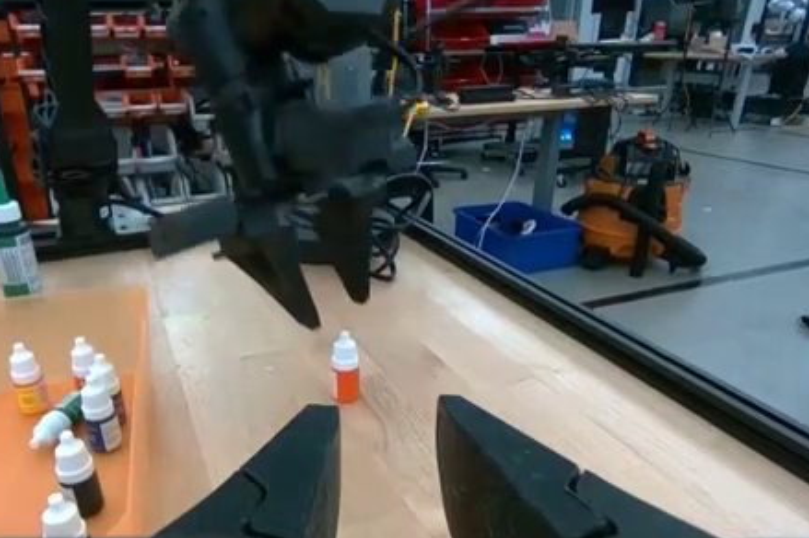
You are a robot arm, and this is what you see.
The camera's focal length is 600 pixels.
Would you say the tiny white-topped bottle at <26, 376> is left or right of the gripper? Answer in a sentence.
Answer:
From the hand's current position, the tiny white-topped bottle at <26, 376> is to the left.
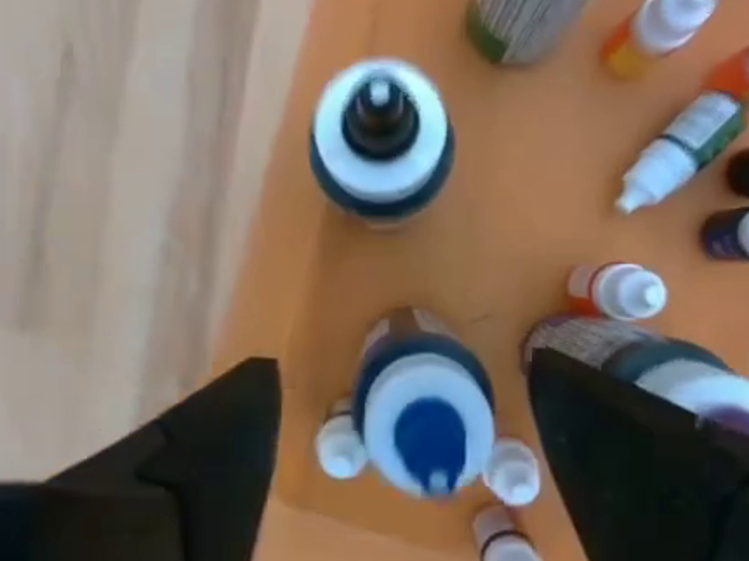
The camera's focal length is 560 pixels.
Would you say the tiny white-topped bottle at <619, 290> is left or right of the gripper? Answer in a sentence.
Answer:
From the hand's current position, the tiny white-topped bottle at <619, 290> is to the right.
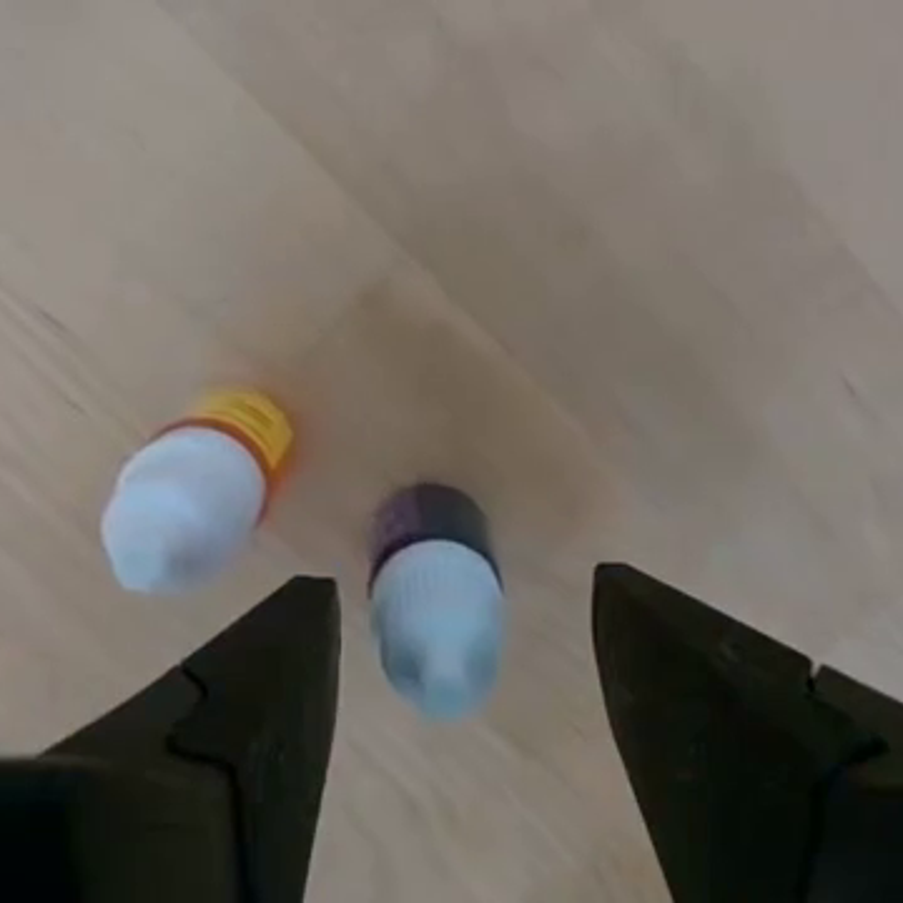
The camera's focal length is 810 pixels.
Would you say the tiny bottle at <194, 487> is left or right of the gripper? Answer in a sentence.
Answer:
From the hand's current position, the tiny bottle at <194, 487> is to the left.
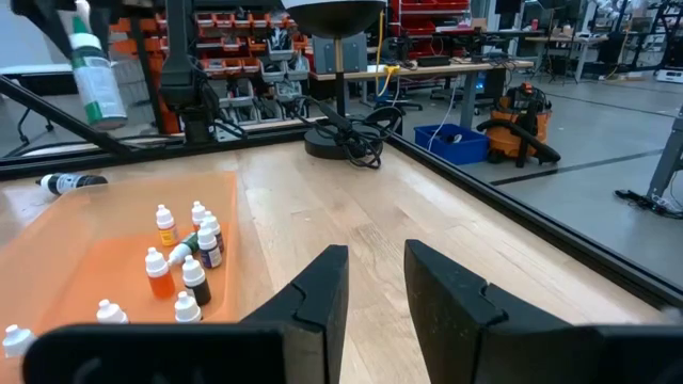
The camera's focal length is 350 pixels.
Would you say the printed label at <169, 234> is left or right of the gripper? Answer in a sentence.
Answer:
From the hand's current position, the printed label at <169, 234> is to the left.
